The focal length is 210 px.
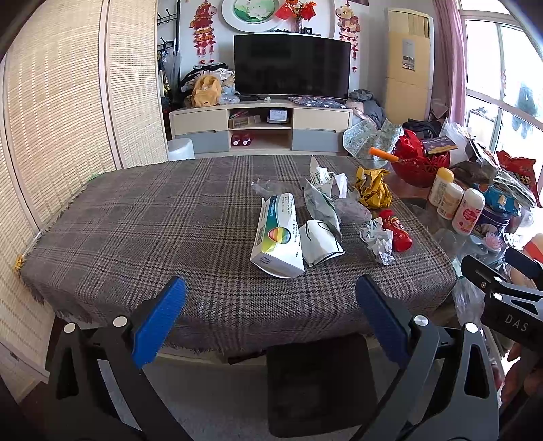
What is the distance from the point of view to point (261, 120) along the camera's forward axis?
164.5 centimetres

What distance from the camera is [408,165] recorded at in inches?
18.73

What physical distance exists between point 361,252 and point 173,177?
50.2 centimetres

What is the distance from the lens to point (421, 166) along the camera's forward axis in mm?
445

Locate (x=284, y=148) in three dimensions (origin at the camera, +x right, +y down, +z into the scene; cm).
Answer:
(10.3, -57.4, 164.8)

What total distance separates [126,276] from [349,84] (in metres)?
2.313

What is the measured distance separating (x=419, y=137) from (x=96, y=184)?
6.823 ft

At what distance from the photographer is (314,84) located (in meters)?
1.639

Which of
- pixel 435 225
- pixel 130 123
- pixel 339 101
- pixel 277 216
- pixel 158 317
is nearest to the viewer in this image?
pixel 158 317

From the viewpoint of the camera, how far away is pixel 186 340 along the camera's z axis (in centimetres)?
26.6

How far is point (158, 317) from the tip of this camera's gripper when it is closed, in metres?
0.075

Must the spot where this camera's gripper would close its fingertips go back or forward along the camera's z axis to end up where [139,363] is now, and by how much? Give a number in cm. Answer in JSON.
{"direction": "back", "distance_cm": 7.9}

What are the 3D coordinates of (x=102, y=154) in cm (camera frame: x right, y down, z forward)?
(-71.1, -26.9, 62.8)

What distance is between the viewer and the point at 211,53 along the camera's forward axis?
150.4 cm

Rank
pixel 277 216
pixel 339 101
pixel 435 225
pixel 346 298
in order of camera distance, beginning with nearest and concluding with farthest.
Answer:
pixel 346 298 → pixel 277 216 → pixel 435 225 → pixel 339 101

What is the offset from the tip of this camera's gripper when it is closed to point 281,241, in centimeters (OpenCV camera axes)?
(1.2, -0.7, 12.1)

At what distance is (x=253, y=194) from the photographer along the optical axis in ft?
1.485

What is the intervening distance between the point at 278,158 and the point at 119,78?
832 millimetres

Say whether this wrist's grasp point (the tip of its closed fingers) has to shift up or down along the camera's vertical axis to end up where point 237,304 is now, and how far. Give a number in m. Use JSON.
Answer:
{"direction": "down", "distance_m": 0.072}

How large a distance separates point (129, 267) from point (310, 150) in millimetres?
1603

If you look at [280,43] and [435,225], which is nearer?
[435,225]

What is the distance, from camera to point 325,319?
238 millimetres

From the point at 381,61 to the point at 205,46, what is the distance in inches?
71.58

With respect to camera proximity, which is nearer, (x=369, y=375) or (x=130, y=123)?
(x=369, y=375)

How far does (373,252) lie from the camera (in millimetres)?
310

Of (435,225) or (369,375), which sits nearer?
(369,375)

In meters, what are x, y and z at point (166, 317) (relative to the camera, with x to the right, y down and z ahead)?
(-0.050, 0.047, 0.082)
